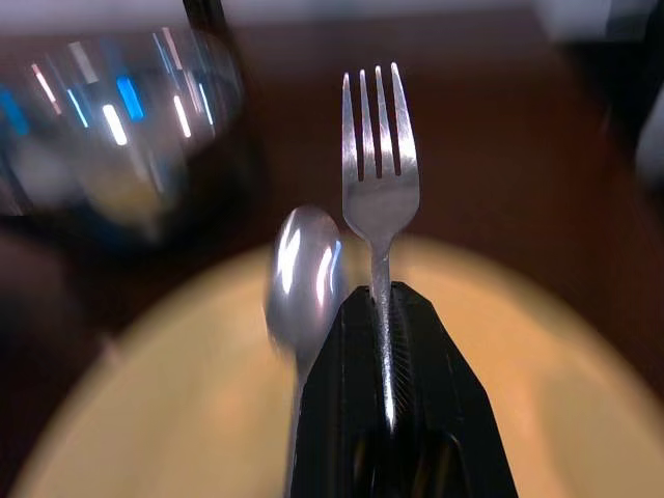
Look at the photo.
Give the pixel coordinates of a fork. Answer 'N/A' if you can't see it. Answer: (380, 182)
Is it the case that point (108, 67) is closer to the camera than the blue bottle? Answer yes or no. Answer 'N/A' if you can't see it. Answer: N/A
